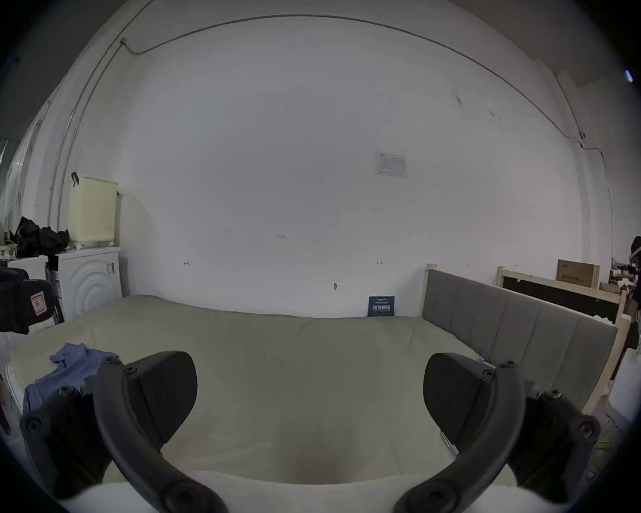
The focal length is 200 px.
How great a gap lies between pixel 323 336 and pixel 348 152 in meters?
1.07

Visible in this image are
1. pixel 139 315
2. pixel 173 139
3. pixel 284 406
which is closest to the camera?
pixel 284 406

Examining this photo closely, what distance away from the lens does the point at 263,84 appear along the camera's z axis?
1.06 metres

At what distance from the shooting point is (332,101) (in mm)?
1118

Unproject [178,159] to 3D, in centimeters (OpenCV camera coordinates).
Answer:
(-97.2, -67.3, 107.9)

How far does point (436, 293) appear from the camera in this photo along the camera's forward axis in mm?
1051

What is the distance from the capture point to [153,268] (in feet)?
3.71

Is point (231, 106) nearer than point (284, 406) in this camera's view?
No

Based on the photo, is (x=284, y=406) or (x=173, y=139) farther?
(x=173, y=139)

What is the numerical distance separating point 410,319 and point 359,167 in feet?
3.22

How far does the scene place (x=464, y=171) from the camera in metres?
1.23

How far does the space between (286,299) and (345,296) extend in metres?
0.36

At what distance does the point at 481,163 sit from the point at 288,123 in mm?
1542

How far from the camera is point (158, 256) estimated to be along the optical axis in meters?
1.13

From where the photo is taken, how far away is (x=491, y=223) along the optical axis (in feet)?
4.18

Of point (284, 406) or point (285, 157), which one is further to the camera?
point (285, 157)

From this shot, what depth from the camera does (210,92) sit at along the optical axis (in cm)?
103.4

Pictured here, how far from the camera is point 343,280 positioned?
4.020ft

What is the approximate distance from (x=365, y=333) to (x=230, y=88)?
1.83 meters

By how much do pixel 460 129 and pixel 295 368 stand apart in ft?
6.44

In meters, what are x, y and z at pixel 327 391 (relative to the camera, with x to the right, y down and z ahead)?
(0.023, 0.407, 0.533)

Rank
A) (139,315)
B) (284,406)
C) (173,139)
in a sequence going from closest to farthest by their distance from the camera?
(284,406)
(139,315)
(173,139)

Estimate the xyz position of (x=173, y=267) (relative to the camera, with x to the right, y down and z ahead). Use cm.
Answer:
(-98.8, 7.8, 114.2)
